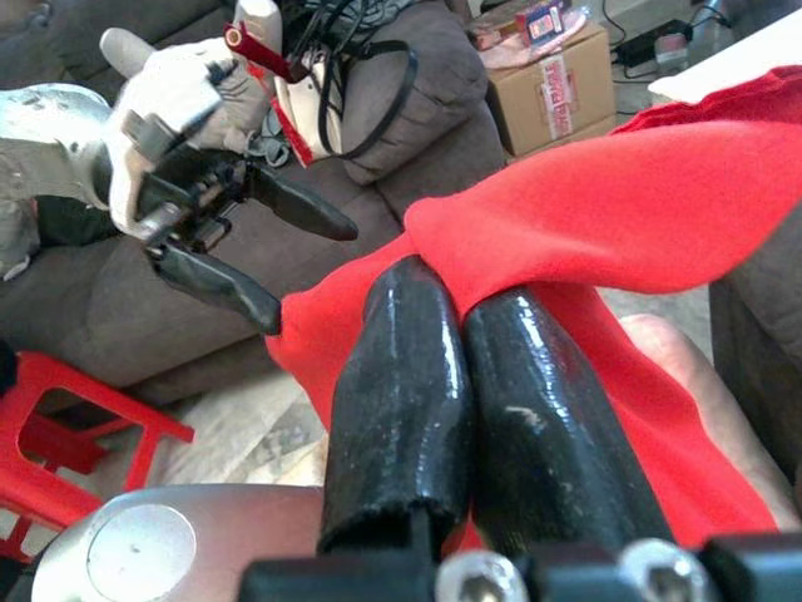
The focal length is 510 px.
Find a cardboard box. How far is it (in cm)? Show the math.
Position in the image: (544, 100)
Edge pixels: (541, 59), (574, 132)
Span in pixels = √((574 − 541)² + (132 − 59)²) = 80 px
Actual span ≈ 16.4 cm
Distance from the camera = focal length × actual span ÷ span in pixels = 510 × 16.4 ÷ 80 = 104.5 cm
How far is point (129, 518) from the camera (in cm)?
27.3
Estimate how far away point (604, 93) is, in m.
1.008
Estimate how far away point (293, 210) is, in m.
0.325
